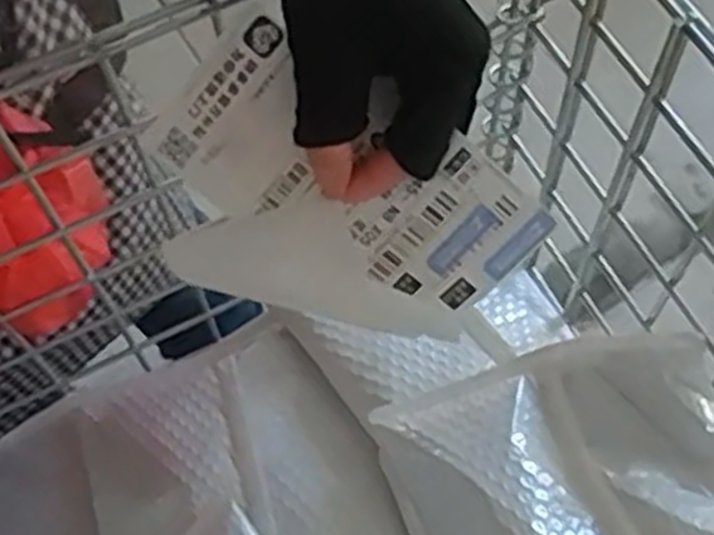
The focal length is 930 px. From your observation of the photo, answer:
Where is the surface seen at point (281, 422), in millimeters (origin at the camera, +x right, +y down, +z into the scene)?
(-47, 96, 579)

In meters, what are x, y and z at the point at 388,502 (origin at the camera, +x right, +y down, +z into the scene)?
(0.019, 0.138, 0.544)

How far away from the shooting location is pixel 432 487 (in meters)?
0.515

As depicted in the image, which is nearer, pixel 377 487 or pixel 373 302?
pixel 373 302

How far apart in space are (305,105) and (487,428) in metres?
0.241

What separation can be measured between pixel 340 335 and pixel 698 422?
0.714 ft

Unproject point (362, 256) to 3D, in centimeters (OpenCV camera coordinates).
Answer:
(0.2, -0.5, 38.6)

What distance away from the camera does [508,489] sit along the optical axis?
488 millimetres

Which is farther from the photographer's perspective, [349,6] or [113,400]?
[113,400]

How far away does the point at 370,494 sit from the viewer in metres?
0.548

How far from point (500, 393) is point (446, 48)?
0.248 meters

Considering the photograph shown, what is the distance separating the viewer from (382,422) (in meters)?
0.541

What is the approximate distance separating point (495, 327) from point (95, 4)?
0.329 meters

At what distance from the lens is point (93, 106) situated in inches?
25.17

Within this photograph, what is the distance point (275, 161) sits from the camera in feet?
1.255

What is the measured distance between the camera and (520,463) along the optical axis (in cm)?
49.7

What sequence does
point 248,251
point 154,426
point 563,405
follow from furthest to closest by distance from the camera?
point 154,426
point 563,405
point 248,251

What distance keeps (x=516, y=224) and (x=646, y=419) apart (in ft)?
0.657

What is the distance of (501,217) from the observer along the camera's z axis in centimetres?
37.5

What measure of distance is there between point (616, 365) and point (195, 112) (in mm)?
285

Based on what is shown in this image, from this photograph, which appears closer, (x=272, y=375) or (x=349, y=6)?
(x=349, y=6)

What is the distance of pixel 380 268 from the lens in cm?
39.3

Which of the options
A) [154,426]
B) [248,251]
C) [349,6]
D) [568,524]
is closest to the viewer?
[349,6]
